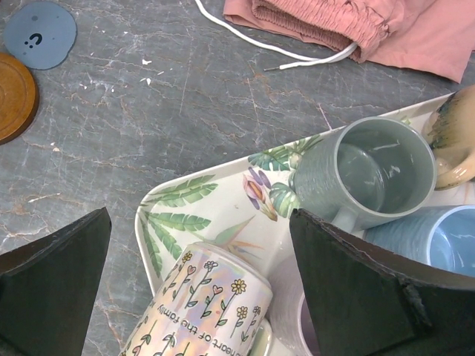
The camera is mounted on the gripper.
Question: In a straight line, how far is the leaf-patterned tray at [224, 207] from the fingertips?
1. 0.19 meters 2. 0.72 meters 3. 0.37 meters 4. 0.10 meters
Answer: 1.

Question: How far apart are the fingertips and the pink cloth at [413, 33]?
1. 0.25 meters 2. 0.40 meters
Answer: 2.

Question: Report fingertip-to-blue coaster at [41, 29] range.
1. 0.19 meters 2. 0.67 meters 3. 0.35 meters
Answer: 3.

Question: If the gripper moves 0.08 meters in the direction it points, is it still short of the grey-green cup at [364, 176], or not?
1. Yes 2. No
Answer: 1.

Question: How much left-right adjustment before the fingers are lined up with the grey-green cup at [364, 176]?
1. 0.18 meters right 2. 0.18 meters left
Answer: 1.

